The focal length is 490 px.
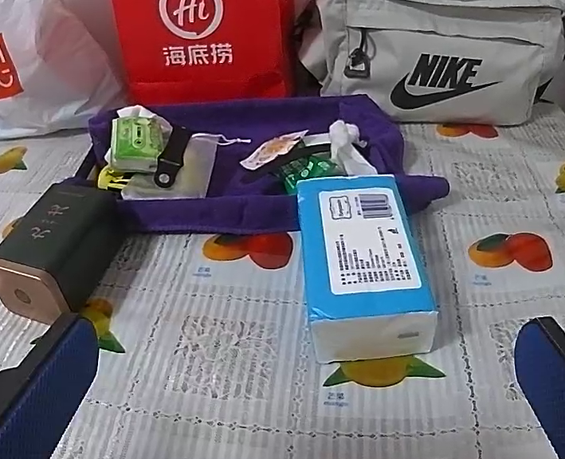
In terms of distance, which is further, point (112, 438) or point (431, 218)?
point (431, 218)

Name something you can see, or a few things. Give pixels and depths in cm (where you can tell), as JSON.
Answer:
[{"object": "blue tissue pack", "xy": [367, 257], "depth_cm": 36.1}, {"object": "purple cloth", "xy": [250, 194]}, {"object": "green tissue packet", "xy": [136, 139], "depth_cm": 49.7}]

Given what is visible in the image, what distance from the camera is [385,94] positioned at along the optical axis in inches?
23.55

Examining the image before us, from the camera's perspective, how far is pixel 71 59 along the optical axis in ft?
1.928

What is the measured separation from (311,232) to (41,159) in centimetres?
42.5

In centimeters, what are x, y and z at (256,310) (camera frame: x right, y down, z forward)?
(-2.1, 6.8, 40.7)

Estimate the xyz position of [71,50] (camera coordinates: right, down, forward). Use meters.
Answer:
(-0.286, -0.232, 0.583)

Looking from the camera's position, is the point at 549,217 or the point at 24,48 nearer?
the point at 549,217

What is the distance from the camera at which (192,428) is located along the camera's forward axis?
324 mm

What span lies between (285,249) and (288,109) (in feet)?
0.762

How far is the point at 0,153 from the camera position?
0.628 meters

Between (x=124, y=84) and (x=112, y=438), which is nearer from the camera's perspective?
(x=112, y=438)

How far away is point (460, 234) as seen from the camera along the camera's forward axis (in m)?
0.455

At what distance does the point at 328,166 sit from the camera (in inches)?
18.60

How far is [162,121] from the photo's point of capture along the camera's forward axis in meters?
0.580

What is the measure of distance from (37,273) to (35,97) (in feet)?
1.120

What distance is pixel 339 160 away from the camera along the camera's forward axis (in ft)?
1.559

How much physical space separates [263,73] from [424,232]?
0.306 metres
